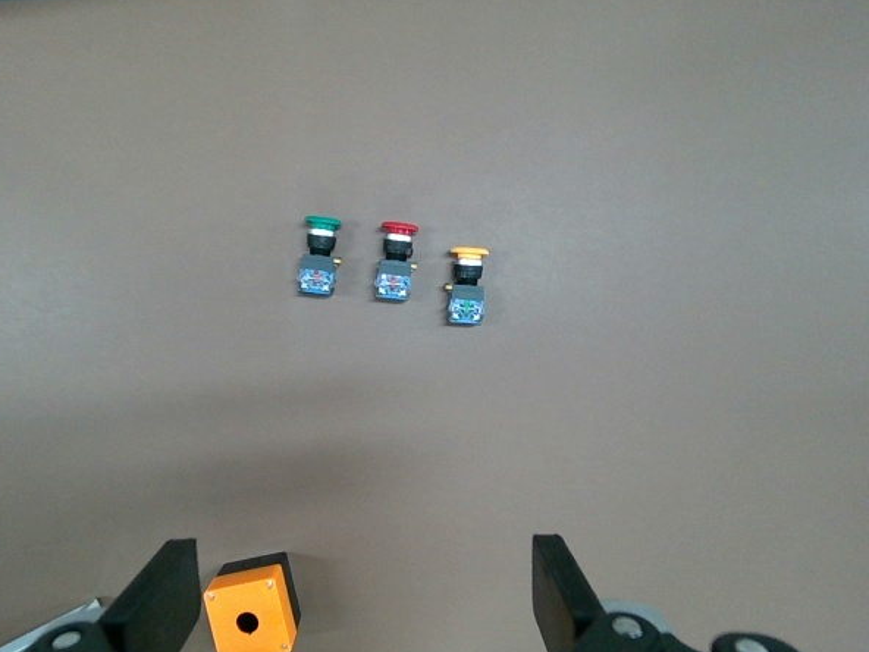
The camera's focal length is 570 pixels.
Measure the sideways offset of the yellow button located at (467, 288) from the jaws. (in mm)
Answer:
80 right
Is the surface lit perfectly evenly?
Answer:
No, there is a soft, darker shadow across the lower left part of the surface.
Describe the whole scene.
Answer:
Three push-button switches with green, red and yellow caps lie on a plain grey-brown surface. An orange and black box sits near the bottom edge, between two dark gripper fingers.
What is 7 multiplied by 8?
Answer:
7 multiplied by 8 is 56.
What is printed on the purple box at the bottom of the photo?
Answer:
The box at the bottom is orange rather than purple, and no printing can be seen on it, just a dark round hole.
